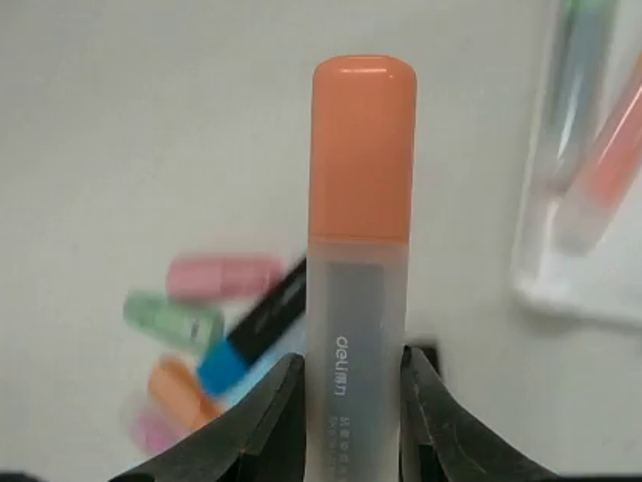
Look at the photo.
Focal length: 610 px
Which one's nearer, the surface at [439, 219] or the surface at [361, 302]?
Answer: The surface at [361, 302].
how far behind the surface at [538, 304], depth-wise, is the surface at [60, 341] (m)?
Answer: 0.192m.
Between the surface at [538, 304] and the surface at [361, 302], how far is it (m)?
Answer: 0.159m.
The surface at [16, 139] and the surface at [635, 57]: which one is nearer to the camera?
Answer: The surface at [635, 57].
Could you tell me how far apart the surface at [60, 341] and the surface at [16, 139] really are (m)?
Answer: 0.186m.
Estimate the real-world distance between the surface at [635, 57] and the surface at [36, 22]. Give it in m.
Answer: 0.484m.
What is the depth value of the surface at [36, 22] (m)?
Answer: 0.547m.
